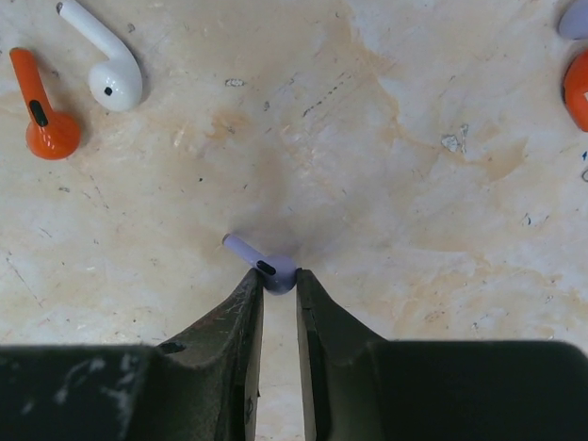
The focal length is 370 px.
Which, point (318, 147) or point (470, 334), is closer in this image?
point (318, 147)

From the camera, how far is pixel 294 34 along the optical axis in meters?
0.121

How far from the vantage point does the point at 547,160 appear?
0.155 metres

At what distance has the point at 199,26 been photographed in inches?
4.57

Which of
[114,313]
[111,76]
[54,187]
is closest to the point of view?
[111,76]

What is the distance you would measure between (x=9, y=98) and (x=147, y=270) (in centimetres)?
7.5

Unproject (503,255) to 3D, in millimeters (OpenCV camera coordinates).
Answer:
(99, 17, 174)

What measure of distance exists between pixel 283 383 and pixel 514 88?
168 mm

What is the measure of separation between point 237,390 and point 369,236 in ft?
0.354

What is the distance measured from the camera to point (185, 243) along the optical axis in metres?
0.147

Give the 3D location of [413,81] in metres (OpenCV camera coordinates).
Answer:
(0.043, -0.050, 0.133)

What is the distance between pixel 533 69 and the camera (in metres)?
0.138

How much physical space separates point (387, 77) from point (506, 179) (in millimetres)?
71

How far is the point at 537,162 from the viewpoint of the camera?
155 millimetres

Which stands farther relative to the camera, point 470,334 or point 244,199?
point 470,334

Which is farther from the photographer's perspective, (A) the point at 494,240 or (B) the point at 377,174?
(A) the point at 494,240

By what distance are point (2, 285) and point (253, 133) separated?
11.6cm

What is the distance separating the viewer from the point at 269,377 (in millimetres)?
185

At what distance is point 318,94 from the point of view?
0.428ft

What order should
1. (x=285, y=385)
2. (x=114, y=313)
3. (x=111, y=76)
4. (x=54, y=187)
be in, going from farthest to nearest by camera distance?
(x=285, y=385) → (x=114, y=313) → (x=54, y=187) → (x=111, y=76)

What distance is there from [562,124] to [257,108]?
12.3 centimetres

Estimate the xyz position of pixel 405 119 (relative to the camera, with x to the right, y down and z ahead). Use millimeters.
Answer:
(42, -38, 139)

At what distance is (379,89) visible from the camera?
133mm
